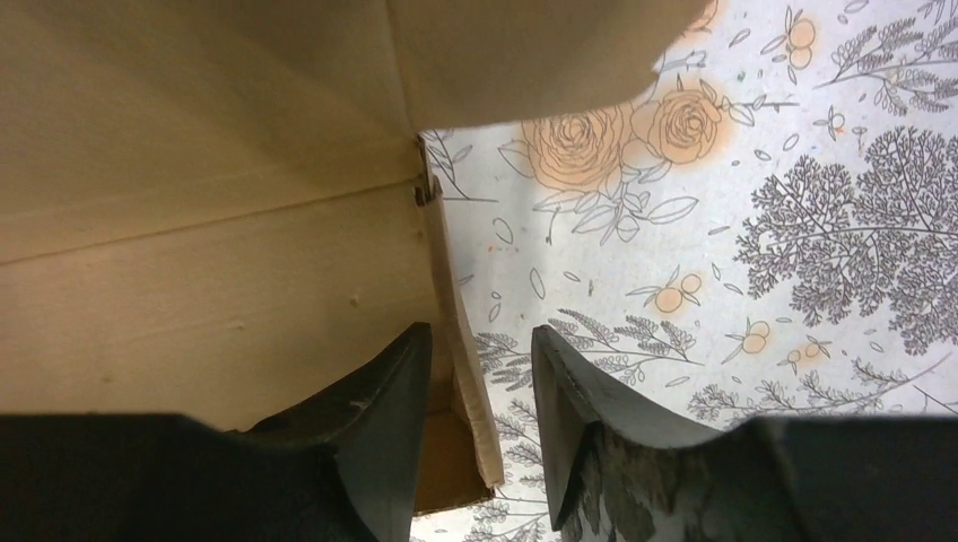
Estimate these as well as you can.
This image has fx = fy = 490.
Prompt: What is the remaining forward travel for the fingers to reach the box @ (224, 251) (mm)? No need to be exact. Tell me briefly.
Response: Still 29 mm.

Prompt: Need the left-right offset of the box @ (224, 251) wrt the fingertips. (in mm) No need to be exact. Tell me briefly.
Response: For the box @ (224, 251): 86 mm left.

